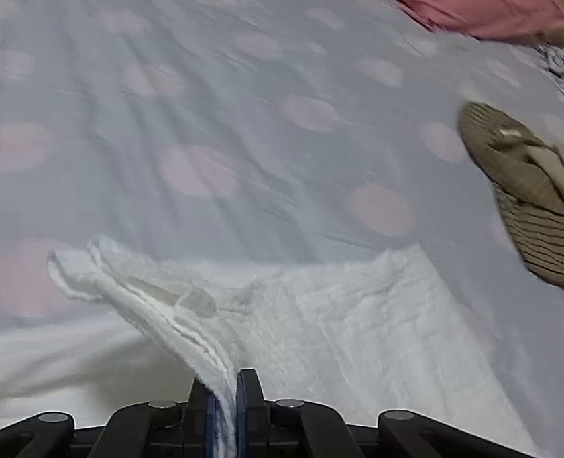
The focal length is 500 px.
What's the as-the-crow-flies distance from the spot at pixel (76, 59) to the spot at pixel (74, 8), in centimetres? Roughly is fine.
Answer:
14
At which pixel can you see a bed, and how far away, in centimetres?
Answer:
(92, 17), 59 cm
